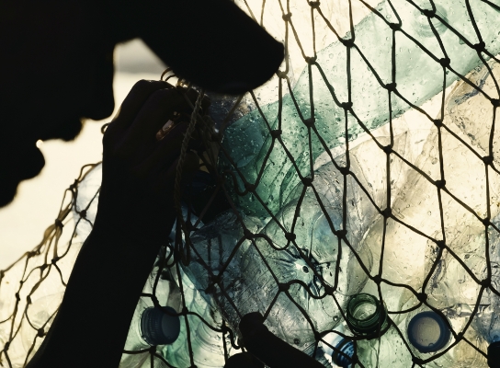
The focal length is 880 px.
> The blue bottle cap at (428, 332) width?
Approximately 29 millimetres
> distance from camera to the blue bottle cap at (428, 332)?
Approximately 598 millimetres
